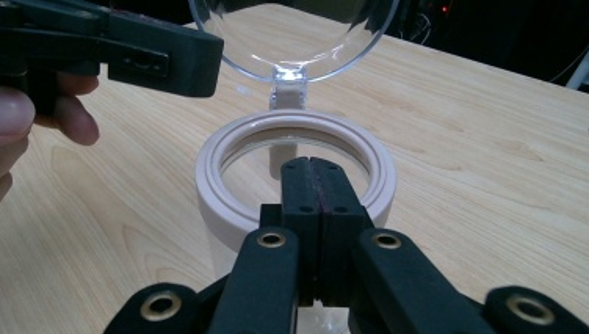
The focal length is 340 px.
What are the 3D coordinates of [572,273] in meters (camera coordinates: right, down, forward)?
(0.168, 0.065, 0.211)

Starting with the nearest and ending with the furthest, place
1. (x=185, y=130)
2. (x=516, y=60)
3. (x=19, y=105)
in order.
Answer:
(x=19, y=105), (x=185, y=130), (x=516, y=60)

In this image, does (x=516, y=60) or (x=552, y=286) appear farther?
(x=516, y=60)

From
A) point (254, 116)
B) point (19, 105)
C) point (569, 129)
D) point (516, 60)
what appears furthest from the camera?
point (516, 60)

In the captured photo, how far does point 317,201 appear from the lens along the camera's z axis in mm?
88

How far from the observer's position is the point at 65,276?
192mm

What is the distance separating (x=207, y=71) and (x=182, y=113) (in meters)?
0.221

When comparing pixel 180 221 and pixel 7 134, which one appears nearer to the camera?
pixel 7 134

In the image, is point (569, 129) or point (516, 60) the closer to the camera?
point (569, 129)

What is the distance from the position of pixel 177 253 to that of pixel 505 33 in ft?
5.090

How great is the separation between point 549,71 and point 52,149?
182.4cm

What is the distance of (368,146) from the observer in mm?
147

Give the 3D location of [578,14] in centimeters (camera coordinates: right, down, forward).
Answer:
(105.7, -56.6, 132.7)

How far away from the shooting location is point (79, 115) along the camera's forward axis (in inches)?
5.45

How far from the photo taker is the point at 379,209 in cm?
10.9

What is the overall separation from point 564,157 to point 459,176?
0.105 m

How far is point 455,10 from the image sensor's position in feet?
5.277

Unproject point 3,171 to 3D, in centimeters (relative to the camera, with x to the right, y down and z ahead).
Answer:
(-12.8, 0.2, 14.4)

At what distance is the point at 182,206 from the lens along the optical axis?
239mm

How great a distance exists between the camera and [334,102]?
360 millimetres

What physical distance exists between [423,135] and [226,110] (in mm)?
191

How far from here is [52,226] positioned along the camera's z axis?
219 millimetres

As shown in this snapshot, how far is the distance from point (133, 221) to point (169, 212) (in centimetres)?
2.4
